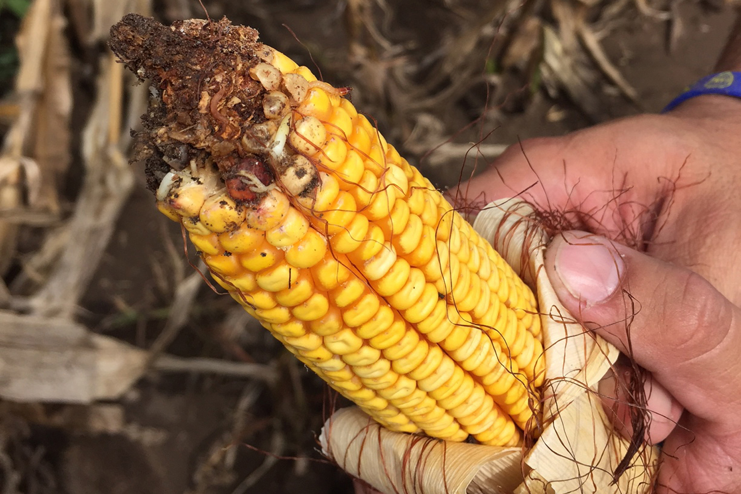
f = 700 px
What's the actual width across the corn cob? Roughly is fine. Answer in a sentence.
That'd be about 55 millimetres.
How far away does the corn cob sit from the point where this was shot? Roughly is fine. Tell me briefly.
Somewhere near 175 millimetres.
